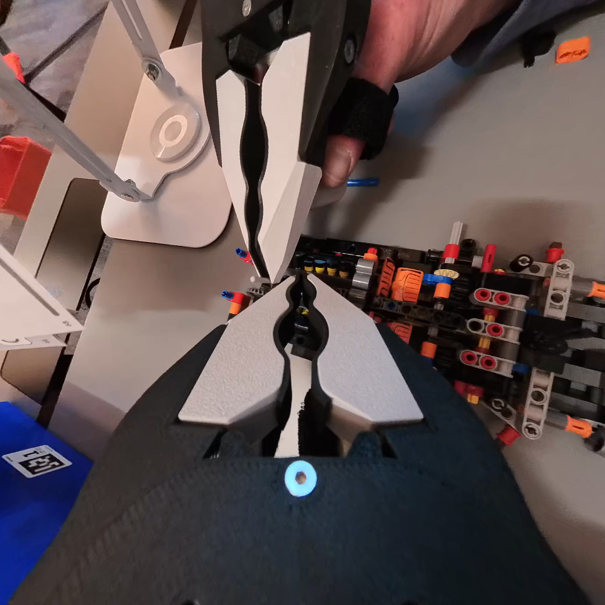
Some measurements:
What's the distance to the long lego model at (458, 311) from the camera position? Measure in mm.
138 mm

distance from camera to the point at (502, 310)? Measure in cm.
12.6 cm

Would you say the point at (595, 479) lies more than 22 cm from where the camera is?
no

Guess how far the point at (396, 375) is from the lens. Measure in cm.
7.5 cm

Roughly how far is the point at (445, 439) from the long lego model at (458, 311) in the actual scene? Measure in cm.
9.8 cm

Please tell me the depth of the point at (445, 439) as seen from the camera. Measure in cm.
5.9 cm

